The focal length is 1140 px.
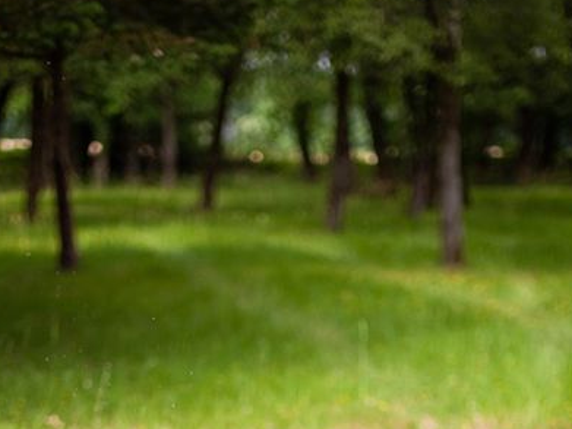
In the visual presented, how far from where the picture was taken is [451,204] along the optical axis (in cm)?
2220

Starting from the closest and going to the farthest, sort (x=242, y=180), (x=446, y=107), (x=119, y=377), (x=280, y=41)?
(x=119, y=377) < (x=446, y=107) < (x=280, y=41) < (x=242, y=180)

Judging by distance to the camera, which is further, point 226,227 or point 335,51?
point 226,227

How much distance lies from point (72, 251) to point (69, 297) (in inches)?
145

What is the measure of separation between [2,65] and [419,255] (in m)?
9.87

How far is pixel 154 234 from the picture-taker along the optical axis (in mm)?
28155

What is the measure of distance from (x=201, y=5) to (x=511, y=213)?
84.4ft

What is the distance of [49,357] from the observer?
39.8 ft

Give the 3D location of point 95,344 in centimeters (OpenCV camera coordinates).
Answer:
(-228, 156, 1359)

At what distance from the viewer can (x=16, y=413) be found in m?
9.36

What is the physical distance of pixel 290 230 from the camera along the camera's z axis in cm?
3070

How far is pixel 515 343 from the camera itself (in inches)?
558

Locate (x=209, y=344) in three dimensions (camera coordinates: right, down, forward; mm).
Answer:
(-937, 1604, 14009)

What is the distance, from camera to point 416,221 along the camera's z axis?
33.7 meters

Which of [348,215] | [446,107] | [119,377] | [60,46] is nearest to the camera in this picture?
[119,377]

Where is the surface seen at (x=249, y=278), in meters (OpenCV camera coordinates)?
(-0.65, 1.15, 20.39)

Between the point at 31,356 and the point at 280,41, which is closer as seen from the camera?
the point at 31,356

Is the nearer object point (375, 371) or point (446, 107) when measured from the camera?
point (375, 371)

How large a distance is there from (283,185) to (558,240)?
36.4m

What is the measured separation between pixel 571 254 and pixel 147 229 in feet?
35.9

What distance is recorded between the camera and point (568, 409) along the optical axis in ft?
36.6

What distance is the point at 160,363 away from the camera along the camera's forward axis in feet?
41.8

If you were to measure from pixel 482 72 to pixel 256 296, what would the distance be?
5.87 meters
